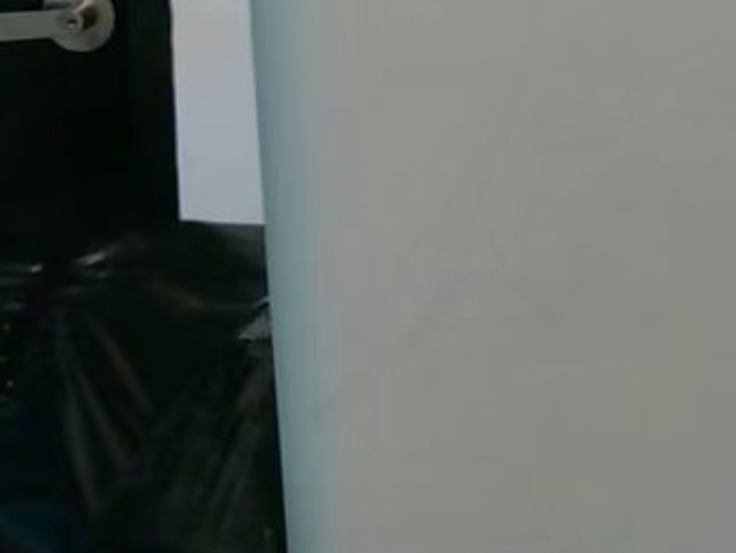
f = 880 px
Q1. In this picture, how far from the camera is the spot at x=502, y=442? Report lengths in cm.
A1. It's 5.9 cm away.

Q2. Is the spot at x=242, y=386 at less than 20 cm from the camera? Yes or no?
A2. Yes

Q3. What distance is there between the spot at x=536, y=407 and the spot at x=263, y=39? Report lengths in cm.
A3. Approximately 3.1 cm.

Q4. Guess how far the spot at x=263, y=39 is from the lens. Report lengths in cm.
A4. Somewhere near 5.8 cm.

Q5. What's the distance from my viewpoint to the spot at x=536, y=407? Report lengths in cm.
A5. The camera is 5.8 cm from the spot at x=536, y=407.

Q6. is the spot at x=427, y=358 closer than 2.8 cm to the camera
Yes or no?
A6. No

